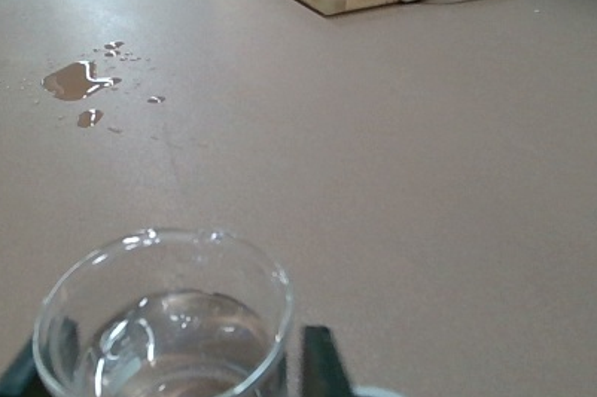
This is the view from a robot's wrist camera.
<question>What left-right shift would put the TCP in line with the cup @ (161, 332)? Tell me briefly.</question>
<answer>Maybe 7 mm to the left.</answer>
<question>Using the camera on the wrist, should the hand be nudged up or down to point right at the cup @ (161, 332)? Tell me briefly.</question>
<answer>Up, in the image.</answer>
